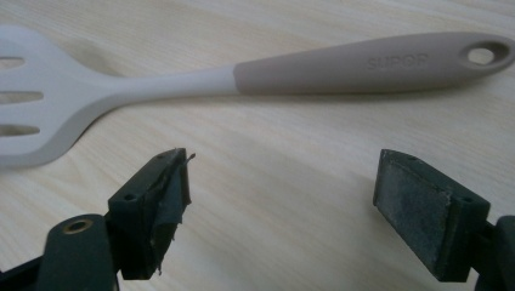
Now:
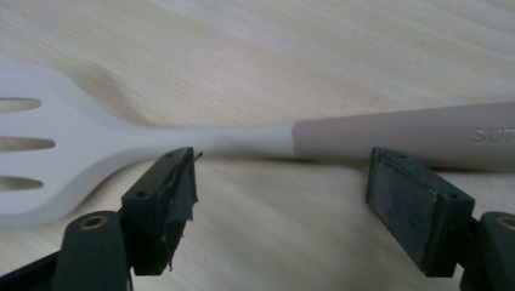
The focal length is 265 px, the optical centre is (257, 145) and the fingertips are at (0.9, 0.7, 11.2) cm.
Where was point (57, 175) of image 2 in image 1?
[49, 121]
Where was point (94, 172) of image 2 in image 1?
[80, 118]
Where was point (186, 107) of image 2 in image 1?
[158, 60]
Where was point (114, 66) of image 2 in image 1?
[100, 38]
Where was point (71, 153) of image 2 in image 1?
[58, 102]
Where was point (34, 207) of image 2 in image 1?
[35, 149]
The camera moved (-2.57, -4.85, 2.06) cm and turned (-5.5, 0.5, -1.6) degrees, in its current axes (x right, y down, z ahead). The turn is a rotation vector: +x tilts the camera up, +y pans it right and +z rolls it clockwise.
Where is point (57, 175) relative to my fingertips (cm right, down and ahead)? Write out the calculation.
Match in image 1: (49, 121)
Lens distortion: small
Corrected for the turn = (49, 121) rotated by (5.5, -0.5, 1.6) degrees = (43, 89)
Shift in y = 89 − 175 = -86 px
Pixels from centre = 89 − 145 = -56 px
Depth = (focal length × move down − pixels from centre × move ahead) / shift = (265 × (-4.85) − (-56) × 2.06) / (-86) = (-1285.25 − (-115.36)) / (-86) = -1169.89 / (-86) = 13.6 cm
Right of the camera = (x − centre x) × depth / focal length = (57 − 257) × 13.6 / 265 = -10.3 cm
Down from the camera = (y − centre y) × depth / focal length = (175 − 145) × 13.6 / 265 = 1.5 cm
Offset = (right, down, depth) − fingertips = (-10.3, 1.5, 13.6) − (0.9, 0.7, 11.2) = (-11.2, 0.8, 2.4) cm
Between the fingers? no
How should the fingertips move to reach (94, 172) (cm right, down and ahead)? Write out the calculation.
Match in image 1: (80, 118)
Lens distortion: small
Corrected for the turn = (80, 118) rotated by (5.5, -0.5, 1.6) degrees = (75, 87)
Shift in y = 87 − 172 = -85 px
Pixels from centre = 87 − 145 = -58 px
Depth = (focal length × move down − pixels from centre × move ahead) / shift = (265 × (-4.85) − (-58) × 2.06) / (-85) = (-1285.25 − (-119.48)) / (-85) = -1165.77 / (-85) = 13.7 cm
Right of the camera = (x − centre x) × depth / focal length = (94 − 257) × 13.7 / 265 = -8.4 cm
Down from the camera = (y − centre y) × depth / focal length = (172 − 145) × 13.7 / 265 = 1.4 cm
Offset = (right, down, depth) − fingertips = (-8.4, 1.4, 13.7) − (0.9, 0.7, 11.2) = (-9.3, 0.7, 2.5) cm
Between the fingers? no
